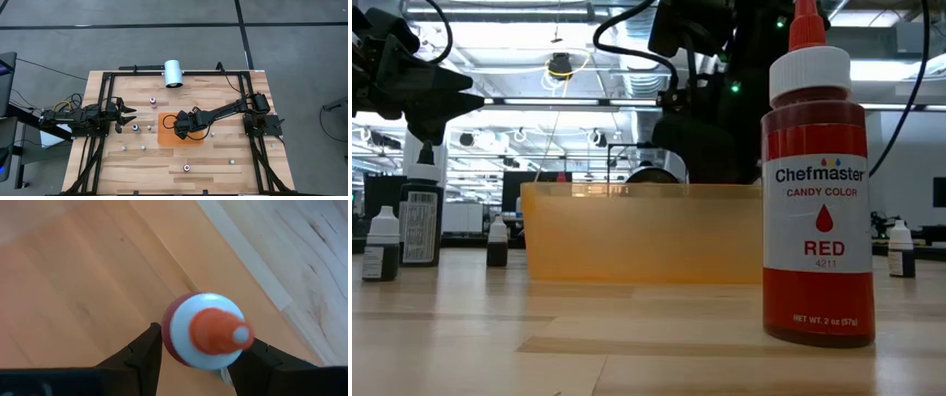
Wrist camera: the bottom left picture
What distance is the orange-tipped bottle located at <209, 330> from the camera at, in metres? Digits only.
0.06

